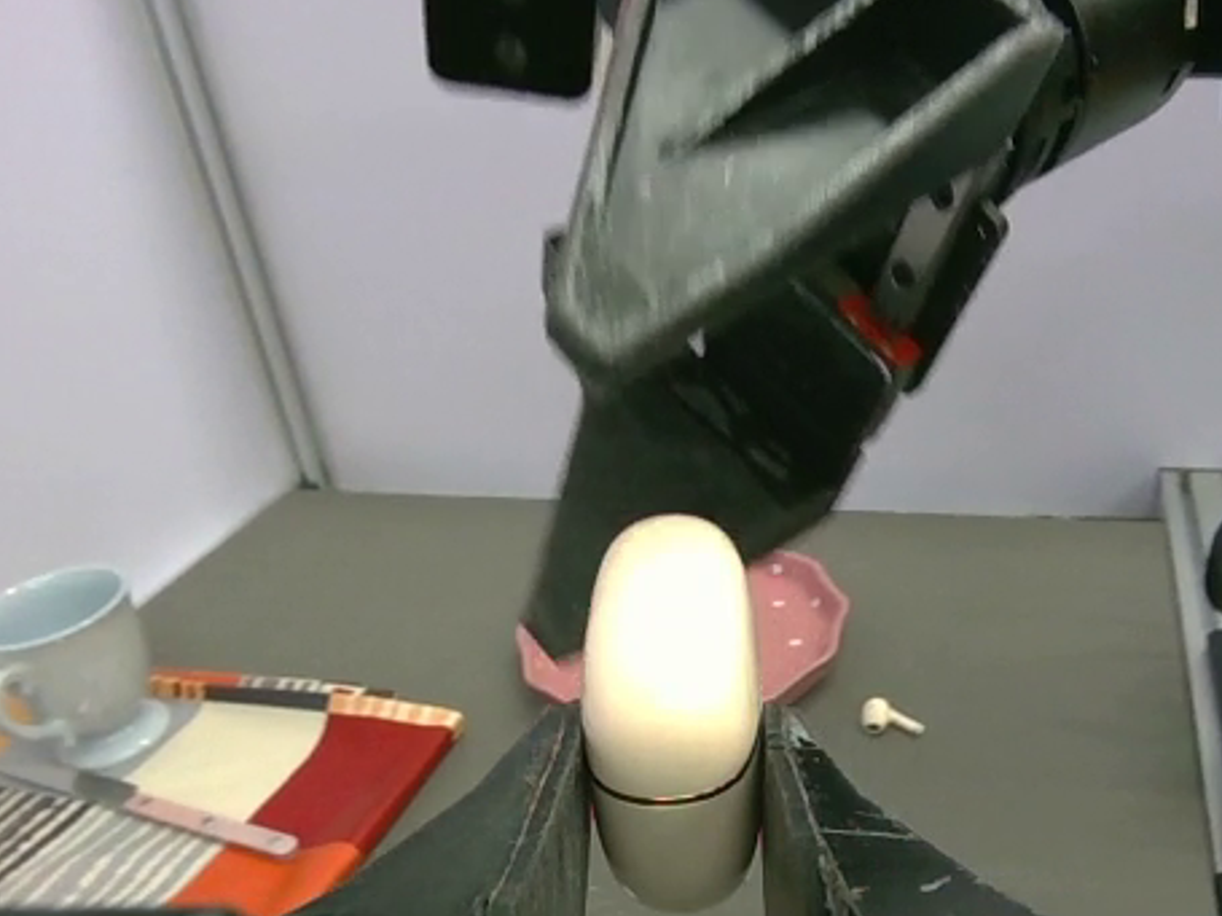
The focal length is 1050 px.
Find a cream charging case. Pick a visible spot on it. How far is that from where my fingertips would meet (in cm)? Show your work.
Where the fingertips would meet: at (675, 733), depth ≈ 14.9 cm
Cream charging case: at (672, 664), depth ≈ 12.4 cm
Ahead = object depth - fingertip depth = 12.4 - 14.9 = -2.5 cm
Right of the fingertips ≈ -0.1 cm
Down from the fingertips ≈ -1.1 cm
Distance = √(ahead² + right² + down²) = √((-2.5)² + (-0.1)² + (-1.1)²) = 2.7 cm
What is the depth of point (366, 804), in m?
0.539
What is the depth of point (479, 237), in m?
0.811
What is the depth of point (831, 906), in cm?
8.1
